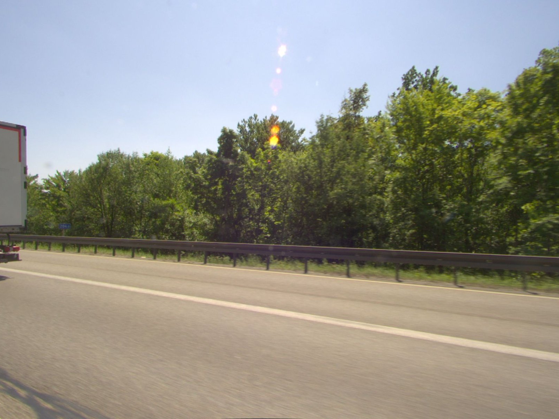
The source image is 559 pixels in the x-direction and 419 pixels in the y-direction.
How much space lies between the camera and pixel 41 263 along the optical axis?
38.1 feet

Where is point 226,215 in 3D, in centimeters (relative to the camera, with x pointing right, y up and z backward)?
(-331, -37, -2112)

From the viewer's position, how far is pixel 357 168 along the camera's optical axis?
1498cm

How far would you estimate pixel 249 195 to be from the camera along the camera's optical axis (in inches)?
876

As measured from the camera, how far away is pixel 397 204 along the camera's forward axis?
17558mm

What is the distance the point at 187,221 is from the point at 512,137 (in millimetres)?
19112

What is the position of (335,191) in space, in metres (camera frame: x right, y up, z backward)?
(2.34, 0.74, -14.75)

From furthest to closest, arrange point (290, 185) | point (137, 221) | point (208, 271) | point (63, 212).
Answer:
point (63, 212) > point (137, 221) > point (290, 185) > point (208, 271)

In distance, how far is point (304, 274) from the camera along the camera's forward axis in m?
9.94

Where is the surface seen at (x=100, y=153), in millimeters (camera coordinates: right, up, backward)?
(-12967, 3890, -24193)

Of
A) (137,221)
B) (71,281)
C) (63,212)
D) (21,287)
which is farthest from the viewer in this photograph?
(63,212)

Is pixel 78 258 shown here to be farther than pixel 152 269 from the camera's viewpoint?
Yes

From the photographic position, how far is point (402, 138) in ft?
62.8

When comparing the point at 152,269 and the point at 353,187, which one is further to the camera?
the point at 353,187

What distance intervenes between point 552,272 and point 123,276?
998 cm

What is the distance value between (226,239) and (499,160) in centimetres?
1463

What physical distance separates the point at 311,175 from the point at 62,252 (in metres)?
12.3

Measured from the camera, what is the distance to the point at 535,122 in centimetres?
1420

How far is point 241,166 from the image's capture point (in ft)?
67.7

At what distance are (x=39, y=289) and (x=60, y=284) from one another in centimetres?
61

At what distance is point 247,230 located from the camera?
26.4m

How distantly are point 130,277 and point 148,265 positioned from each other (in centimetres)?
231
